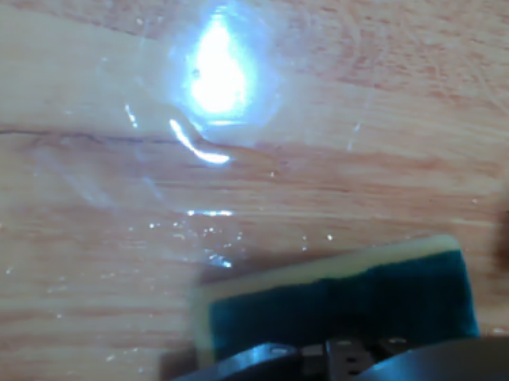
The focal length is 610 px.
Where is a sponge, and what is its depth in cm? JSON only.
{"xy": [387, 292], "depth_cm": 20.9}
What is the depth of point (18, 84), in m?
0.225
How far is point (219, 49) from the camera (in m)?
0.227
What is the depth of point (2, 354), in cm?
22.8
